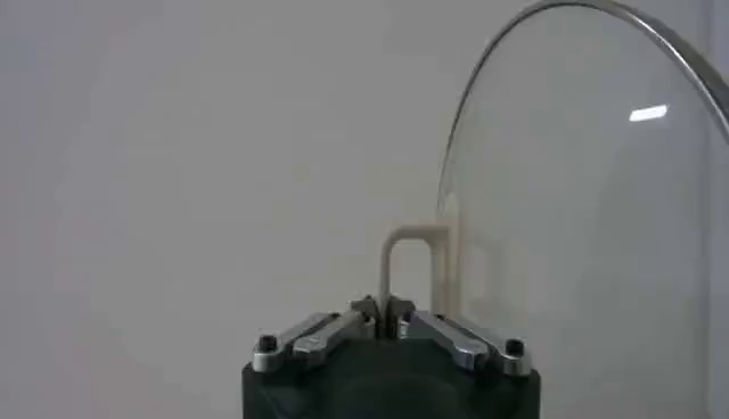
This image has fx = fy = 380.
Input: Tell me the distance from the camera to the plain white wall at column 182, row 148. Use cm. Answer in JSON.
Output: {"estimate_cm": 47.3}
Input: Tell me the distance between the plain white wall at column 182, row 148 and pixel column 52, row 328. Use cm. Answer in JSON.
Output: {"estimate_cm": 29.9}
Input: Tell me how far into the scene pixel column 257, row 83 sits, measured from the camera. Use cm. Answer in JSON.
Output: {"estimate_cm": 47.1}
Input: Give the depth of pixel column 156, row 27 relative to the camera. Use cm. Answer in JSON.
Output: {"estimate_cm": 49.2}
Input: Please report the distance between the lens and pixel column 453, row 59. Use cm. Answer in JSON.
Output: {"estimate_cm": 45.7}
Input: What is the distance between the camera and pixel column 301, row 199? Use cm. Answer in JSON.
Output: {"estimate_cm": 46.6}
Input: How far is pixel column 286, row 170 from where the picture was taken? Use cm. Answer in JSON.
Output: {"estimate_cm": 46.6}
